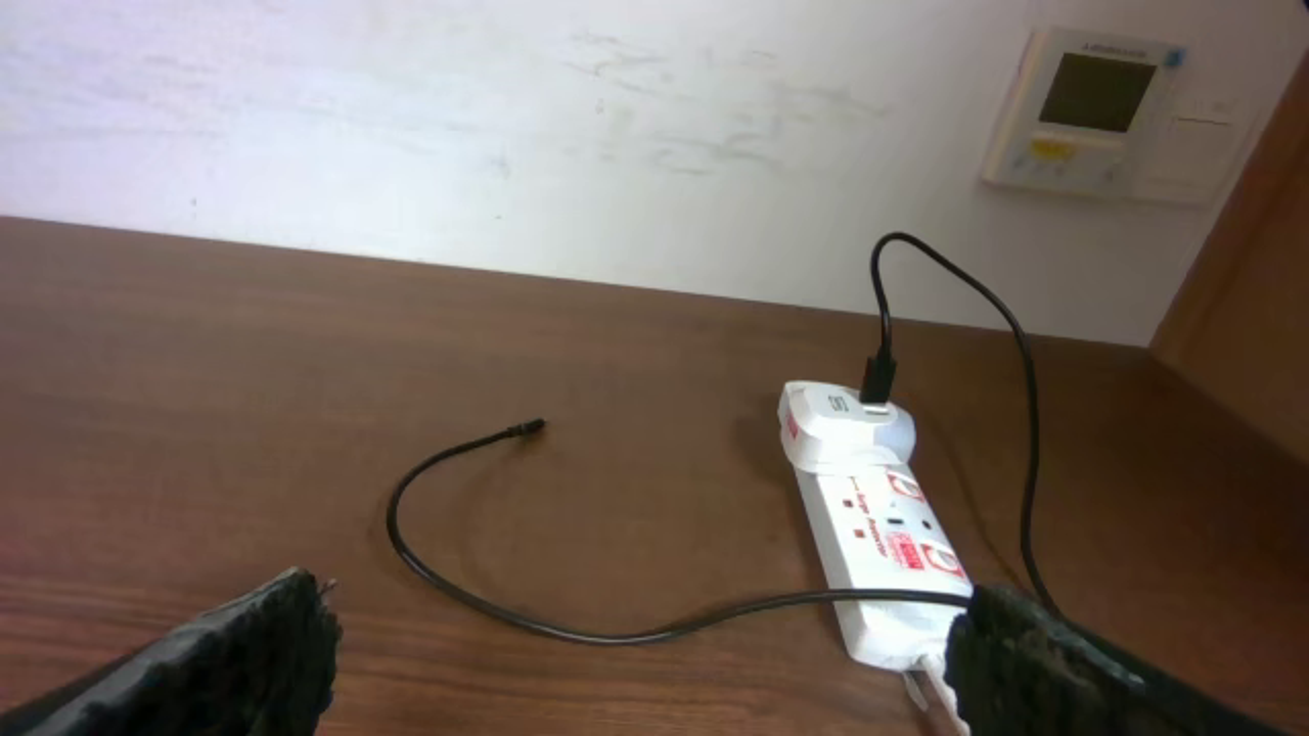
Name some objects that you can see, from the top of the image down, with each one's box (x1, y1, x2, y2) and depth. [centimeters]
1. white wall thermostat: [984, 29, 1184, 196]; 54.3 cm
2. white power strip: [779, 382, 972, 716]; 33.7 cm

